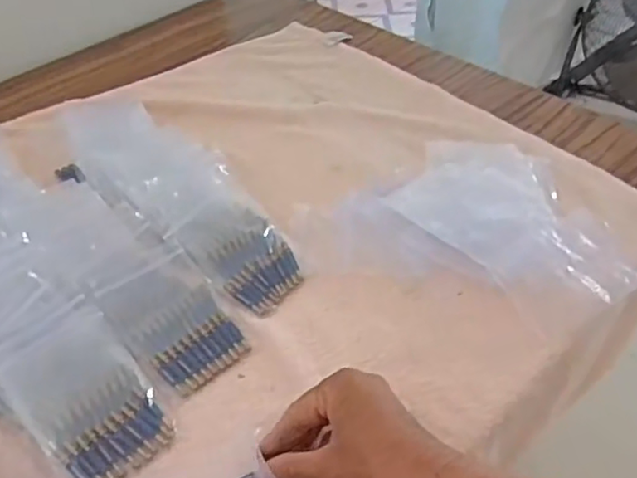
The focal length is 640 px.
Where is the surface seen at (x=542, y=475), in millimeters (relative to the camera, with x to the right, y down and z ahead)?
(419, 442, 1204)

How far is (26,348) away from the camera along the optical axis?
1.436 ft

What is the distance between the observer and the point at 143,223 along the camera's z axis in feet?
1.735

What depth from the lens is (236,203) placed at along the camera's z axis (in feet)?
1.854

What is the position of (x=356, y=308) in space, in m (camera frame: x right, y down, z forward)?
(0.030, 0.055, 0.507)

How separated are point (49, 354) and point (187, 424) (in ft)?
0.348

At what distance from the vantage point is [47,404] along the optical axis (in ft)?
1.393

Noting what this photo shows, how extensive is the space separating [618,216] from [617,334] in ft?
0.329

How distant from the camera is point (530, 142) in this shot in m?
0.647

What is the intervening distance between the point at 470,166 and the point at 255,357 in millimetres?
281

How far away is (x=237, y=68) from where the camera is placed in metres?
0.773

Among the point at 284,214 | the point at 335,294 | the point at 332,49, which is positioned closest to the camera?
the point at 335,294

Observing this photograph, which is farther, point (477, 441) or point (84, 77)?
point (84, 77)

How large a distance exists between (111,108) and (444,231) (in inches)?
14.49

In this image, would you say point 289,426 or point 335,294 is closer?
point 289,426

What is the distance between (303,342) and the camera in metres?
0.484

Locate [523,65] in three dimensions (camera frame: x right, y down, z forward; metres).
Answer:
(0.663, -0.559, 2.083)

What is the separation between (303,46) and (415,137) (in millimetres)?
245

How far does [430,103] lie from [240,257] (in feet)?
0.978

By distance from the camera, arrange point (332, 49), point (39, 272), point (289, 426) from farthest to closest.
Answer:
point (332, 49)
point (39, 272)
point (289, 426)

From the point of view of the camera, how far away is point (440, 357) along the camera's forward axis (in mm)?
472

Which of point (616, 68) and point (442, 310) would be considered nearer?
point (442, 310)

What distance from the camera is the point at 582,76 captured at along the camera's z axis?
2.170 meters
